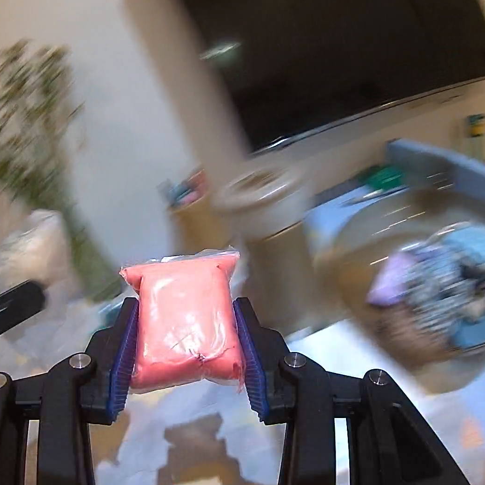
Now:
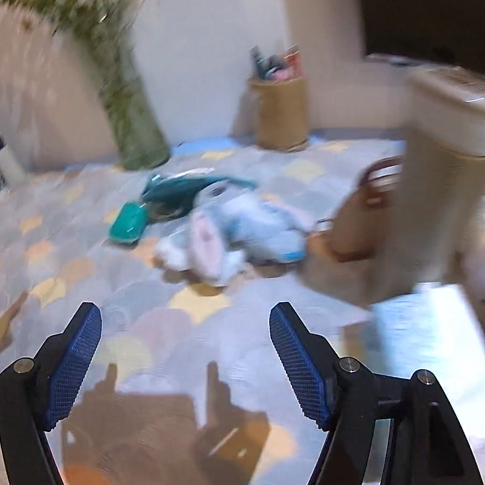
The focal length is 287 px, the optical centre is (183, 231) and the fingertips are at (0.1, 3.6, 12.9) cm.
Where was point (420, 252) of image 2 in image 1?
[279, 314]
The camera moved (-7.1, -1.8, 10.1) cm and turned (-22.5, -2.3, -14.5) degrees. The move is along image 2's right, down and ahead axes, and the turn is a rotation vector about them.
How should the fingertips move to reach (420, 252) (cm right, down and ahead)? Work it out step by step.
Same point in image 1: (279, 314)
Lens distortion: too large to triangulate
Depth ≈ 14.7 cm
Right of the camera ≈ 16.4 cm
Down from the camera ≈ 1.4 cm
Offset = (right, down, depth) - fingertips = (16.4, 1.4, 14.7) - (0.1, 3.6, 12.9) = (16.3, -2.2, 1.8) cm
Between the fingers? no
